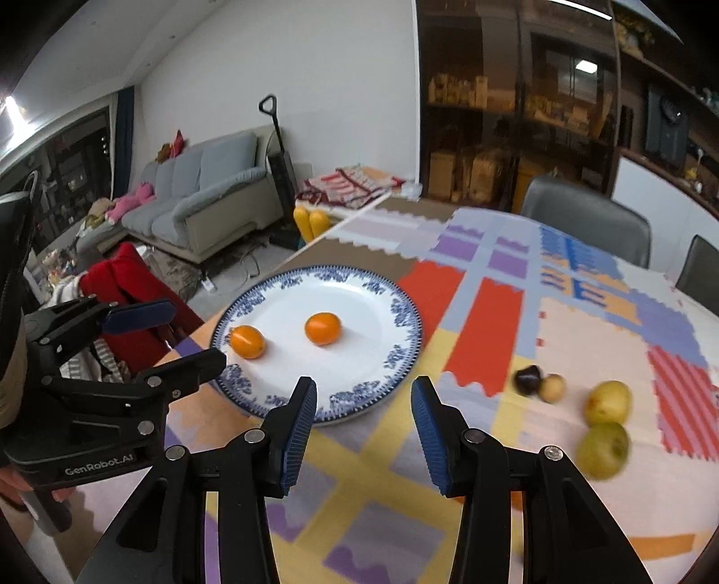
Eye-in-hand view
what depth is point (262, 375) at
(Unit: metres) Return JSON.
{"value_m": 0.241}
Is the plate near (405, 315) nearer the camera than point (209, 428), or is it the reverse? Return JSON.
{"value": "point (209, 428)"}
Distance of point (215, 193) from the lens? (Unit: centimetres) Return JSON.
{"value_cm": 144.1}
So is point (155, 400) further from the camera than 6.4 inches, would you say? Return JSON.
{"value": false}
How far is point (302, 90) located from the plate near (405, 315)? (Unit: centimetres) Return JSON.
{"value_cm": 189.1}
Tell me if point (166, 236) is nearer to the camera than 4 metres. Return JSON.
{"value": true}
